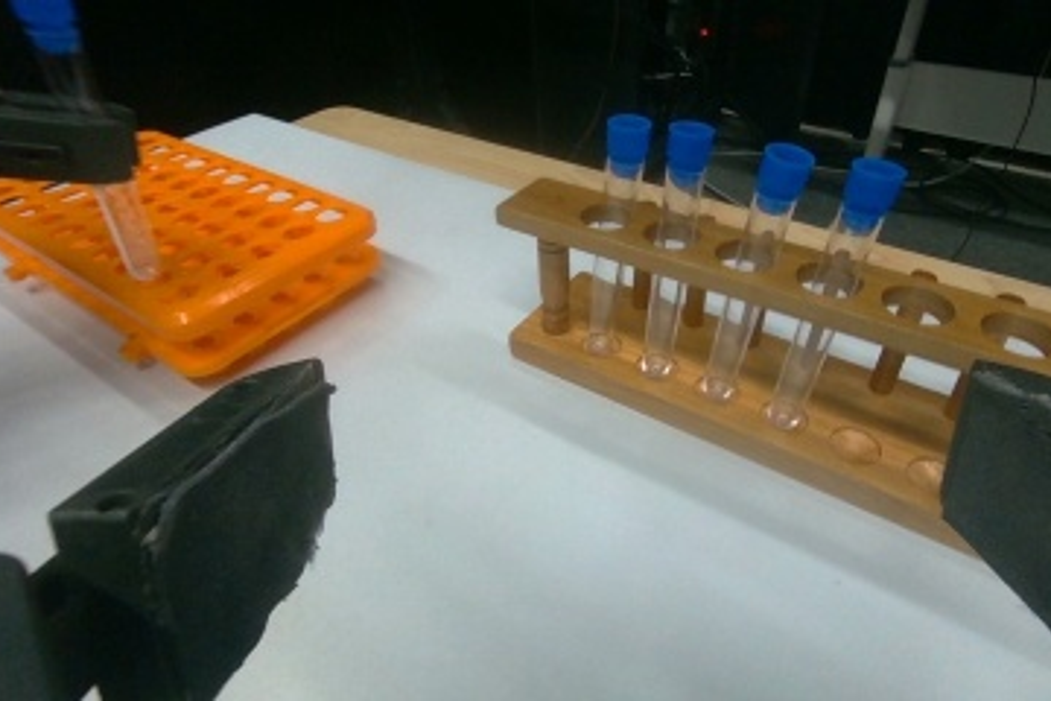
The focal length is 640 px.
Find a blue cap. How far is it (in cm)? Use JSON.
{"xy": [874, 179], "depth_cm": 19.3}
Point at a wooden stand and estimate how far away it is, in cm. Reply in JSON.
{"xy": [871, 445], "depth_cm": 25.5}
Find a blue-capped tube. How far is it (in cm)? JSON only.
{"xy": [783, 167], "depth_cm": 20.4}
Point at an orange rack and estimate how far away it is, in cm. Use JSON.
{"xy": [264, 246], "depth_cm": 32.8}
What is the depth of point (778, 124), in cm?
166.7
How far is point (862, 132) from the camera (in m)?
2.001
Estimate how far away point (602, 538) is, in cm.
24.2
